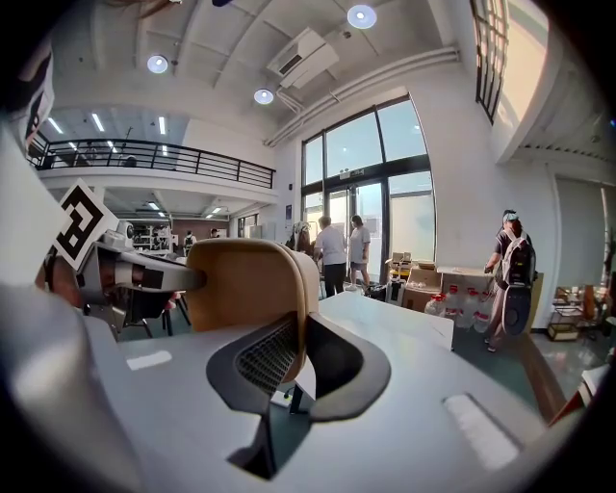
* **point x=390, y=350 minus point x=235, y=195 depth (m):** -3.31
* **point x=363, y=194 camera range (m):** 3.06
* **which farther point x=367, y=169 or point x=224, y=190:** point x=224, y=190
